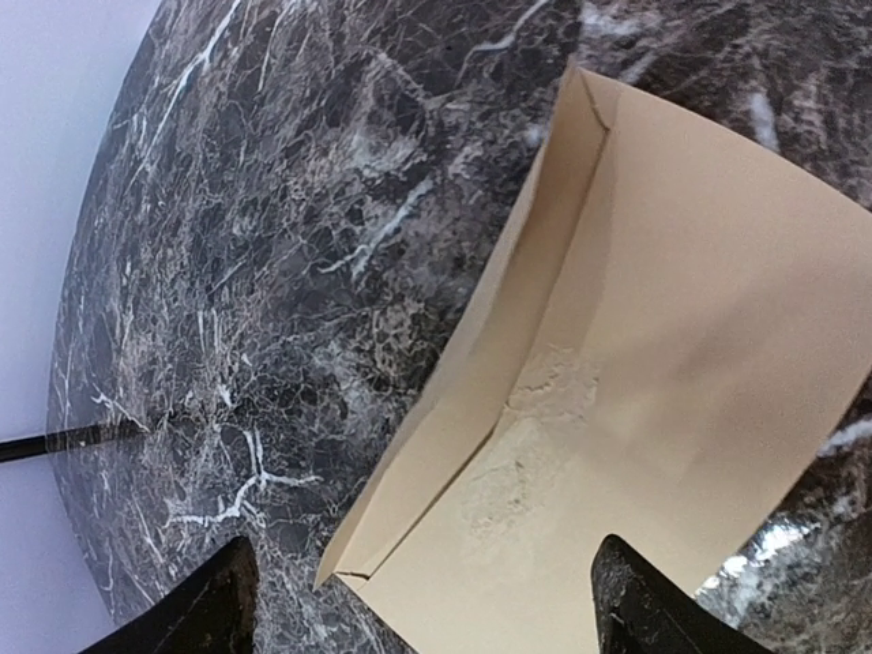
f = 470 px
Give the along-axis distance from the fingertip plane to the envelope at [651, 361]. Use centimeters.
About 3.8 centimeters
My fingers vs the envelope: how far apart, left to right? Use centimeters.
Right 6.1 centimeters
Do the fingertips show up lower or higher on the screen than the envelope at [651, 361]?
Lower
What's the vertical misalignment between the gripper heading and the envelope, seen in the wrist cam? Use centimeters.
Up 3.0 centimeters
